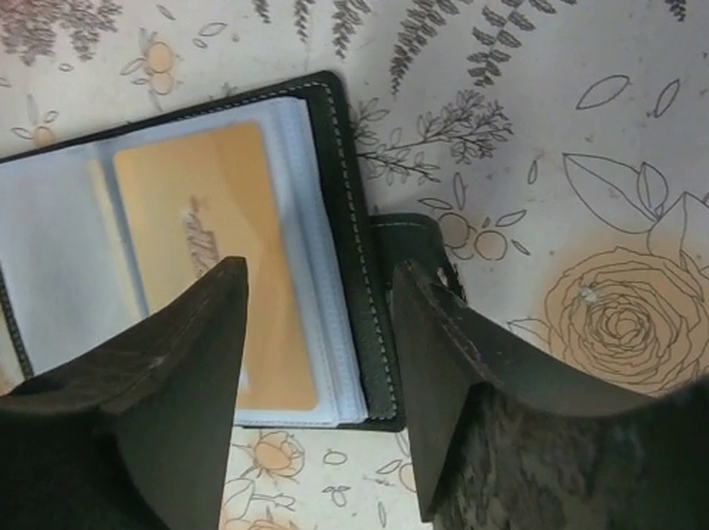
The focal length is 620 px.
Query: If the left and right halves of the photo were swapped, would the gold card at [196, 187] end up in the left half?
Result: no
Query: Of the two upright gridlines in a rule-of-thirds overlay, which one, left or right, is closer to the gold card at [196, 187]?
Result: left
